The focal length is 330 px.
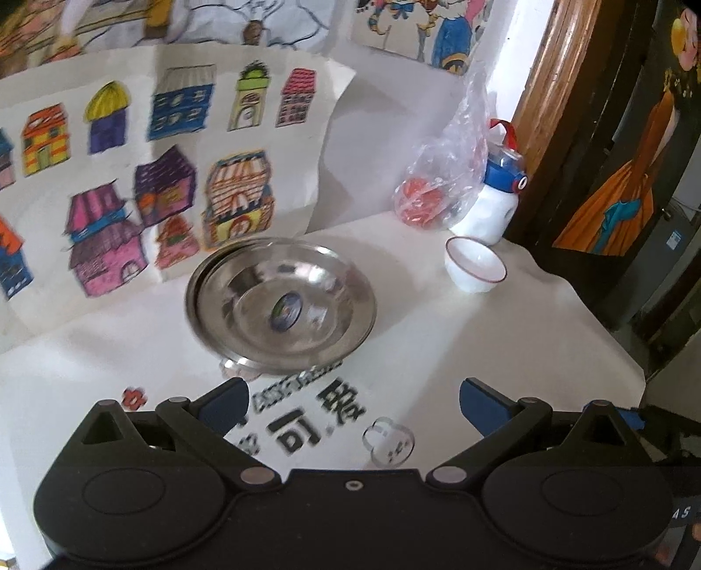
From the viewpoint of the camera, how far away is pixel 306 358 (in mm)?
249

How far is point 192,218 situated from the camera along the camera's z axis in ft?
0.913

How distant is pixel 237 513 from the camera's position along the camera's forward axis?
0.156ft

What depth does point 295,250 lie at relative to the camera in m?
0.333

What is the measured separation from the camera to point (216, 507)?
1.84 inches

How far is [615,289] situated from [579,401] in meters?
1.354

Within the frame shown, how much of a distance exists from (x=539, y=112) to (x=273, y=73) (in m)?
0.427

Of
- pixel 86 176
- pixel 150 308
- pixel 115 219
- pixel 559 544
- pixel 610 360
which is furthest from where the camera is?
pixel 610 360

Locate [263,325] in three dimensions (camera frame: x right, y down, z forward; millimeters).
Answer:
(-79, 20, 281)

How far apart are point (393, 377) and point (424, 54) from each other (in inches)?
15.22

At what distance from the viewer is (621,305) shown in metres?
1.360

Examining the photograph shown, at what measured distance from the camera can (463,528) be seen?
4.4cm

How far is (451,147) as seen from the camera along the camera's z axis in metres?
0.386

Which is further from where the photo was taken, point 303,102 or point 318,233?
point 318,233

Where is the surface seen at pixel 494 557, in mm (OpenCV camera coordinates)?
(22, 40, 36)

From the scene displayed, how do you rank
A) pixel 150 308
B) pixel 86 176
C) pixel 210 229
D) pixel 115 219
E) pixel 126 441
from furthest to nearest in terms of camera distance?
pixel 210 229
pixel 150 308
pixel 115 219
pixel 86 176
pixel 126 441

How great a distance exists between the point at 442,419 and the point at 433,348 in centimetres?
7.8

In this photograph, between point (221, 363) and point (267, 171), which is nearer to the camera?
point (221, 363)

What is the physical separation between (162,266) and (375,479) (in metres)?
0.305

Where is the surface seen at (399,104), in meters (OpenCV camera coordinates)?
(0.060, -0.253, 0.363)

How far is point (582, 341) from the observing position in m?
0.386

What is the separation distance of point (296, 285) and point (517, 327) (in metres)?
0.270

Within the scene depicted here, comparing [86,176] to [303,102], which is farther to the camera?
[303,102]
